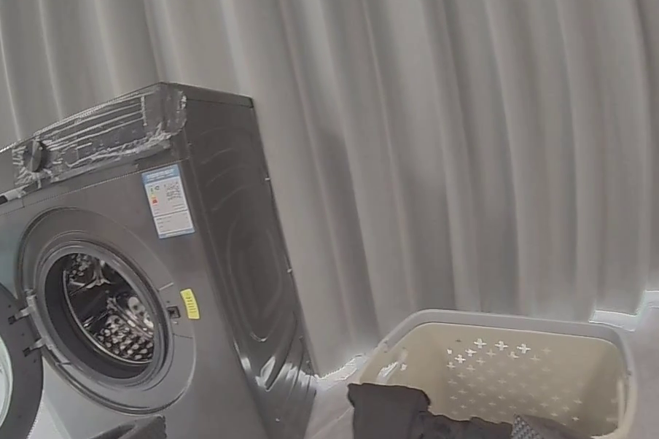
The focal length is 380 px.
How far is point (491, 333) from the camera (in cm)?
63.1
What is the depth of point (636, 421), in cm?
65.9
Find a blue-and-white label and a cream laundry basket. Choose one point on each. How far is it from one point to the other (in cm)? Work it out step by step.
Blue-and-white label: pixel (165, 192), depth: about 56.2 cm
Cream laundry basket: pixel (496, 367), depth: about 64.3 cm
Offset in the image plane: about 64.1 cm
Depth offset = 64.3 - 56.2 = 8.1 cm
Total distance = sqrt(offset in the image plane^2 + depth offset^2) = sqrt(64.1^2 + 8.1^2) = 64.6 cm
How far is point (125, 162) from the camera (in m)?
0.552
